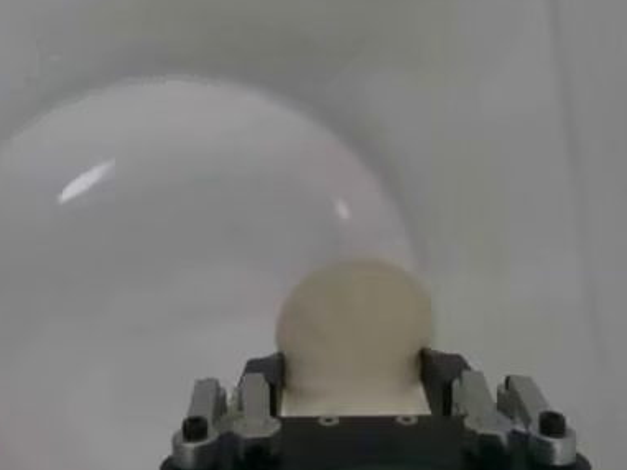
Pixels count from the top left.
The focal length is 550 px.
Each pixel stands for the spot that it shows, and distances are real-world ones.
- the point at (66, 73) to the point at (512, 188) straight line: 0.370 metres
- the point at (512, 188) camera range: 0.488 metres
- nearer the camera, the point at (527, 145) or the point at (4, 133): The point at (4, 133)
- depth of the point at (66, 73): 0.361 metres
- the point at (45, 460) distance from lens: 0.341 metres
